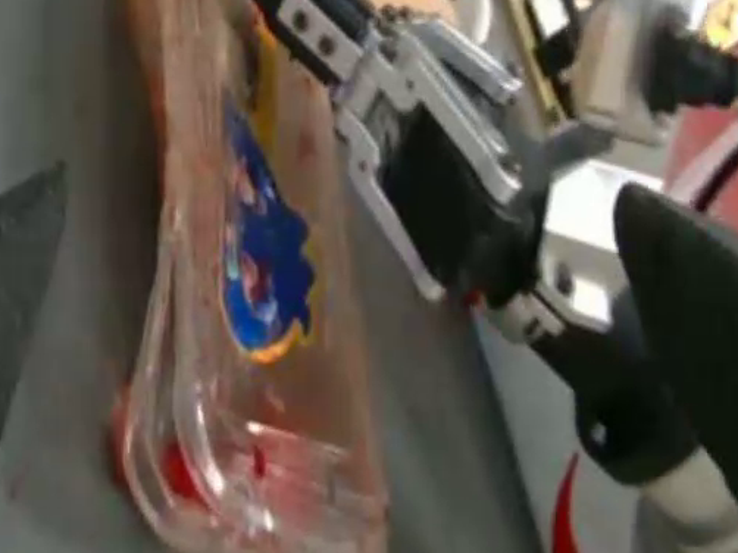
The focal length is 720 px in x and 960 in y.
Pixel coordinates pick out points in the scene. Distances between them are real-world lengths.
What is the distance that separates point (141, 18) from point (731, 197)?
0.306 meters

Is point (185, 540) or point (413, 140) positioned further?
point (413, 140)

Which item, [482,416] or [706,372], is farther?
[482,416]

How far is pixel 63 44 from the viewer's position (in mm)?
215

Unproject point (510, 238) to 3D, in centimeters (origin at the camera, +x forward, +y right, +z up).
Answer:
(21.4, 4.1, 0.9)

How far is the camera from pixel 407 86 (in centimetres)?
21.8

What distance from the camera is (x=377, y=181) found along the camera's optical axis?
22.8cm

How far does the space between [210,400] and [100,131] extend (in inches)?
3.28

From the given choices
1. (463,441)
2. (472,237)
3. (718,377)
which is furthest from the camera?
(463,441)

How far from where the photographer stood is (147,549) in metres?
0.184

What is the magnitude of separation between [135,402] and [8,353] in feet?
0.249

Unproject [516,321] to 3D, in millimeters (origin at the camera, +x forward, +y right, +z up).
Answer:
(233, 46, -10)

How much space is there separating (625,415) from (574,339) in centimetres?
2.7

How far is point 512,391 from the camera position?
47.1cm

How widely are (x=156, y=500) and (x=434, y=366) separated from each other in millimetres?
255

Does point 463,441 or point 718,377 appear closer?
point 718,377

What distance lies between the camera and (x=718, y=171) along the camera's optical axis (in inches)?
15.58

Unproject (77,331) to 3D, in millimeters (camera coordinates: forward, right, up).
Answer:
(184, -78, -11)

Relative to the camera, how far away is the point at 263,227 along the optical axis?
0.760ft

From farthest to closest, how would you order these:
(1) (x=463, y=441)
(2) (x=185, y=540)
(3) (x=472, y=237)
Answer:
1. (1) (x=463, y=441)
2. (3) (x=472, y=237)
3. (2) (x=185, y=540)

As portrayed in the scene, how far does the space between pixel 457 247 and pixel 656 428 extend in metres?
0.076

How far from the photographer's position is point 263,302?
21.8 centimetres

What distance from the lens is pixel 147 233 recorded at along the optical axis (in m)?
0.223
